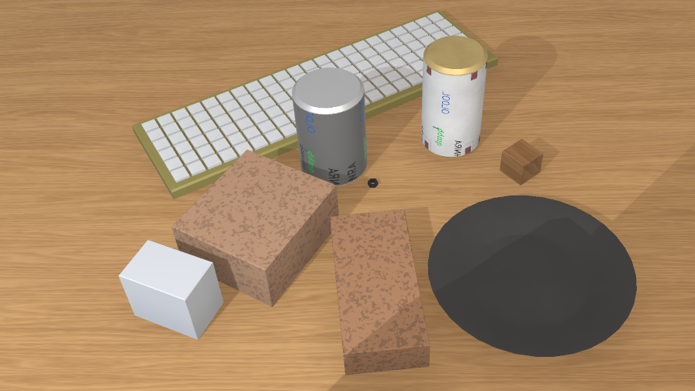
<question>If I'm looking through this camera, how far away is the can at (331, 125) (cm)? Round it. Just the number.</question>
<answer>79</answer>
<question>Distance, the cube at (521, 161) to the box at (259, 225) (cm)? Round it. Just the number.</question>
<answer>28</answer>
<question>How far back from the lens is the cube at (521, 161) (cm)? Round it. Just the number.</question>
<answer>83</answer>
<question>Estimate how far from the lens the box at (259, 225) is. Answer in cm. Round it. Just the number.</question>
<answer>75</answer>
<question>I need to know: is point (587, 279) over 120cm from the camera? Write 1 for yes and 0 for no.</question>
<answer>0</answer>
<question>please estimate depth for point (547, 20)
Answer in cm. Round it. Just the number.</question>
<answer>106</answer>
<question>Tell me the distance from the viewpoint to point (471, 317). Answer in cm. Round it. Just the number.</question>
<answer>72</answer>
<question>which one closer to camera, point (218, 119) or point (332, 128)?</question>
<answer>point (332, 128)</answer>
